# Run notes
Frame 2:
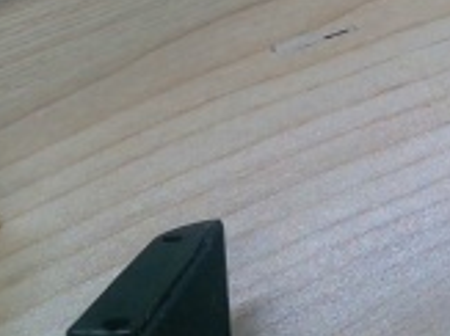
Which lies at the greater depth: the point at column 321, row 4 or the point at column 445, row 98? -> the point at column 321, row 4
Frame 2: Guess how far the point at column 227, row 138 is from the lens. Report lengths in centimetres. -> approx. 13.2 cm
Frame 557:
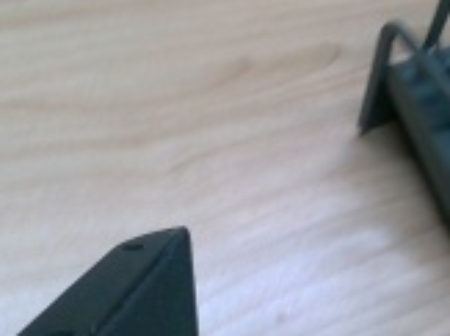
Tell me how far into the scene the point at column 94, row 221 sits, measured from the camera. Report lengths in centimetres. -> approx. 21.7 cm
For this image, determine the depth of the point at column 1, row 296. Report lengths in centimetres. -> approx. 20.2 cm
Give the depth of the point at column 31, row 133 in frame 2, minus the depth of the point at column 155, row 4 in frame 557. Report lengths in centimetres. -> -14.1 cm
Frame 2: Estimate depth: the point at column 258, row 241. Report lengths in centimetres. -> approx. 11.7 cm
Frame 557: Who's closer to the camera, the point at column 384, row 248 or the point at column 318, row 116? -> the point at column 384, row 248
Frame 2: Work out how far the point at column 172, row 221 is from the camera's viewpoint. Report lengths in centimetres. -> approx. 12.3 cm
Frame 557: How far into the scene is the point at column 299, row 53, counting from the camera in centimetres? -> approx. 26.9 cm
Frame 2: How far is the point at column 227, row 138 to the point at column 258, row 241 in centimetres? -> approx. 2.6 cm
